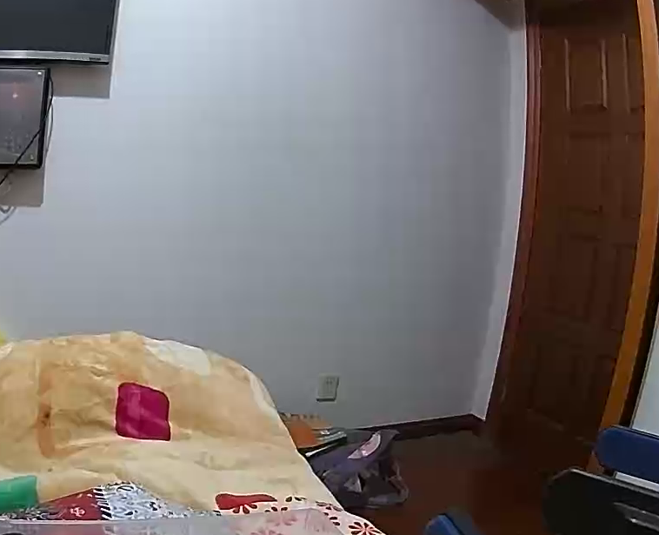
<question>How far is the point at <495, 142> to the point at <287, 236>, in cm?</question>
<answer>I'd say 113.0 centimeters.</answer>
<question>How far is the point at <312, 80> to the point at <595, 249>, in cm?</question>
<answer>I'd say 123.1 centimeters.</answer>
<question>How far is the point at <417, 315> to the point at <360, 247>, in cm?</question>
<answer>I'd say 41.6 centimeters.</answer>
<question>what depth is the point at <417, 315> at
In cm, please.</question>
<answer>The camera is 216.3 centimeters from the point at <417, 315>.</answer>
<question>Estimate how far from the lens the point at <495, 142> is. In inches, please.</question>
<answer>I'd estimate 90.2 inches.</answer>
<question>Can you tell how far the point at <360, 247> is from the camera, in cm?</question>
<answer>Estimated at 195.3 centimeters.</answer>
